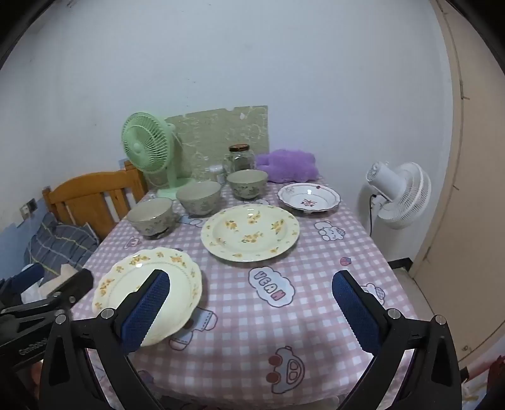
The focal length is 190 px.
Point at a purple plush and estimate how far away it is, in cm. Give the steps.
Position in the image: (284, 165)
Opposite edges: (256, 166), (314, 165)
Size in the image = sqrt((314 - 256)^2 + (166 - 165)^2) = 58 px
Actual size ≈ 21.3 cm
Depth = focal length * actual size / size in the image = 190 * 21.3 / 58 = 69.8 cm
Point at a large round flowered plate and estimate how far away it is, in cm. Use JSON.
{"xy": [251, 232], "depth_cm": 43.3}
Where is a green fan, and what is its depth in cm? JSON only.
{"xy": [148, 138], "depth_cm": 48.2}
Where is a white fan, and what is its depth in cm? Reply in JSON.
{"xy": [404, 188], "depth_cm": 55.9}
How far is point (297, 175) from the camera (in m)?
0.661
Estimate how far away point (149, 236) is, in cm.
45.9
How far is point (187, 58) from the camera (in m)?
0.522
